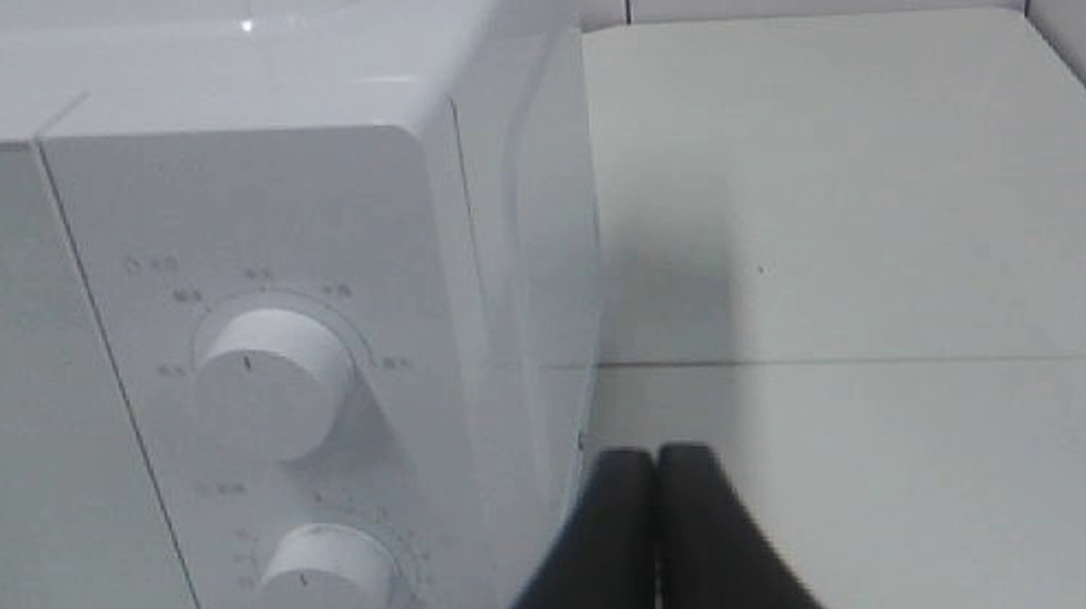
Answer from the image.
Is the timer knob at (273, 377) thinner than 2.5 cm in width?
A. Yes B. No
Answer: B
In this photo, which way must the microwave at (269, 227) travel vertically to reach the timer knob: up or down?
A. up B. down
Answer: B
